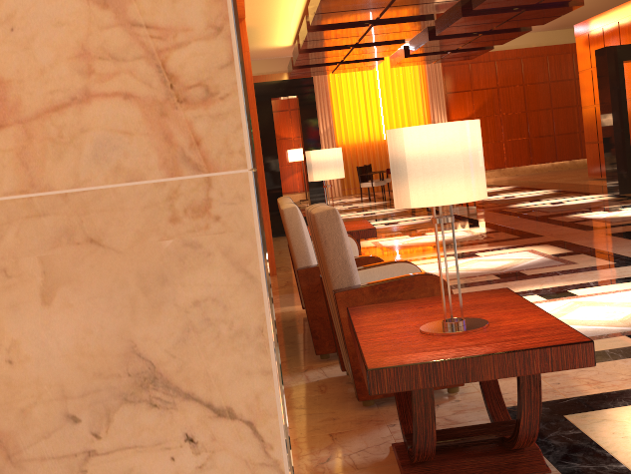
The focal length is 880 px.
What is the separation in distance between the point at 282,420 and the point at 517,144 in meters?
25.6

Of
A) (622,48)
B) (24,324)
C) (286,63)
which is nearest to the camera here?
(24,324)

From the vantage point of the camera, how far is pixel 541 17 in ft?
52.3

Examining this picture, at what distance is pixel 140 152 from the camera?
61.1 inches

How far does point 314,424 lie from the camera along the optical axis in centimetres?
404

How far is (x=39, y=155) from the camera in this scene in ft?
5.06

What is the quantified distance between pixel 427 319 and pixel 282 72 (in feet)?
75.0

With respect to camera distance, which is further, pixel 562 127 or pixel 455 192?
pixel 562 127

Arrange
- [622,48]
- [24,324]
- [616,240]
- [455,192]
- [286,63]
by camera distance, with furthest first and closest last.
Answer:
[286,63]
[622,48]
[616,240]
[455,192]
[24,324]

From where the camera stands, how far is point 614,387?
4.01 meters

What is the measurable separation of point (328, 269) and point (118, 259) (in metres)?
2.67

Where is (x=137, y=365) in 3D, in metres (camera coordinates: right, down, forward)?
(-0.31, 0.23, 1.58)

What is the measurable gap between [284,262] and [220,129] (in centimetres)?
906

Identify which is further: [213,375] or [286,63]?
[286,63]

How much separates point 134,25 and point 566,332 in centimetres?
190

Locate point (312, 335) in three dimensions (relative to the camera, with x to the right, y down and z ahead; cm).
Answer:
(-2, 58, 522)

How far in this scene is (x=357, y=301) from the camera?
4113 millimetres

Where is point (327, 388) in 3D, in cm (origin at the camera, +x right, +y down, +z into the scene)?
(6, 79, 464)

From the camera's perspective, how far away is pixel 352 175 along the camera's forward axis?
25.8m

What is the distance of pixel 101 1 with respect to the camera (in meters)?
1.53

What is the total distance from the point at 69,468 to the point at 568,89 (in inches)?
1037

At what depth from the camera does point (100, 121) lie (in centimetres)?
154

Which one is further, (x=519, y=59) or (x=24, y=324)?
(x=519, y=59)
